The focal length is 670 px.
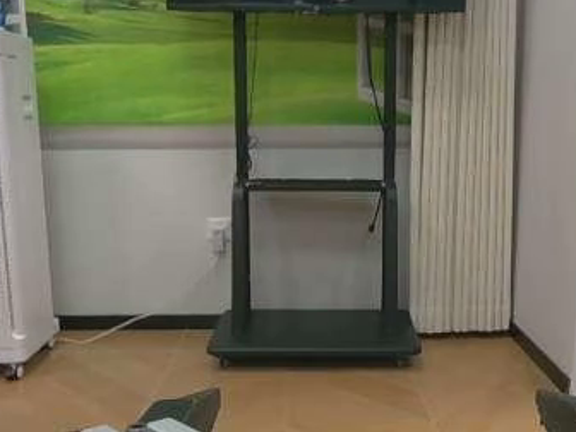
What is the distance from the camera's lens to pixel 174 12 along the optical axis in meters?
2.42

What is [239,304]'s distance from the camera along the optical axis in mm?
2271

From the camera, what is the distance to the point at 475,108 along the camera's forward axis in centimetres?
230.4

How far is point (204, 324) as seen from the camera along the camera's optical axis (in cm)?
259.1

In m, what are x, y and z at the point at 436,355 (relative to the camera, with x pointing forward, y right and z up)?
(2.255, 0.512, -0.482)

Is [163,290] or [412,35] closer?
[412,35]

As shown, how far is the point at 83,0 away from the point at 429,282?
5.141ft

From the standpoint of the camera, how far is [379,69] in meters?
2.43

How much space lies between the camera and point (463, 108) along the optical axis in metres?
2.31

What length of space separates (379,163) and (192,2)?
2.803 feet

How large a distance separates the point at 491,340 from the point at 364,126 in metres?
0.92

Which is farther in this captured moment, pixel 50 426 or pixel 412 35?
pixel 412 35

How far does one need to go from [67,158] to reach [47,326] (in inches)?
24.00

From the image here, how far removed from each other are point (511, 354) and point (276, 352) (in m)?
0.83

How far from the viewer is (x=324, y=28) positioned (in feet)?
7.87

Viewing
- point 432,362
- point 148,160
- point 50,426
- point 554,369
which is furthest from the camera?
point 148,160

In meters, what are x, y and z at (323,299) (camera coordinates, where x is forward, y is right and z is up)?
(2.570, 0.138, -0.322)

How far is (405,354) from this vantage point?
2096 mm

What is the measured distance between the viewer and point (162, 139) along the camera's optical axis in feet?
8.17

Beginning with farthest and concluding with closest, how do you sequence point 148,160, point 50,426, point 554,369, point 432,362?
point 148,160 → point 432,362 → point 554,369 → point 50,426

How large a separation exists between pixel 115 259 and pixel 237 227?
57.2cm

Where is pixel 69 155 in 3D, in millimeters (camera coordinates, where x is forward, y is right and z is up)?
(2506, -783, 217)

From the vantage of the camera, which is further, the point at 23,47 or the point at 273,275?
the point at 273,275
